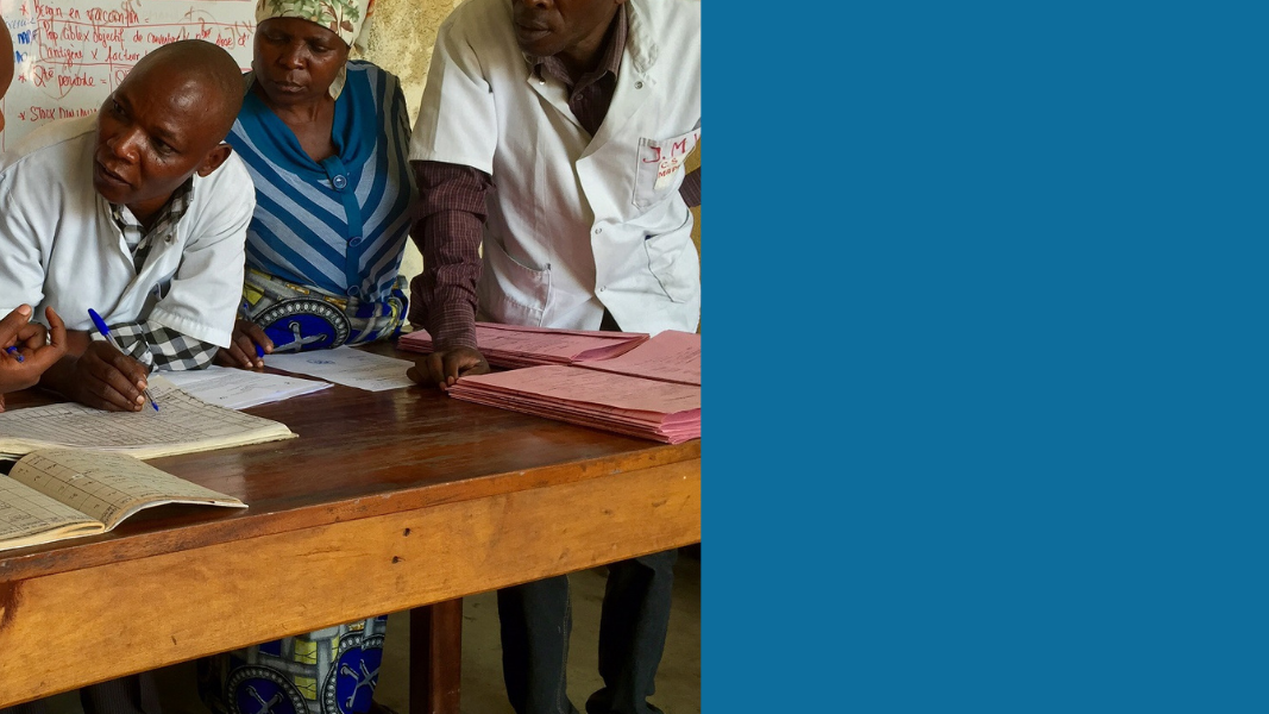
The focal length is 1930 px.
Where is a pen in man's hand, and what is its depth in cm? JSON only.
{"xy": [114, 346], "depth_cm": 225.1}
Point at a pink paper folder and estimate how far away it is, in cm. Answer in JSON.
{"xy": [594, 400], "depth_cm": 219.4}
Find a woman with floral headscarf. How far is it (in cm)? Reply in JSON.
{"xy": [321, 167], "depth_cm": 274.5}
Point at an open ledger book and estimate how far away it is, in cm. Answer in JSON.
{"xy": [88, 428], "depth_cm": 209.2}
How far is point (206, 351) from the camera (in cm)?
252.1
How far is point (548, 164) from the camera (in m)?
2.701
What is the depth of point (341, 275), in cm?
274.2
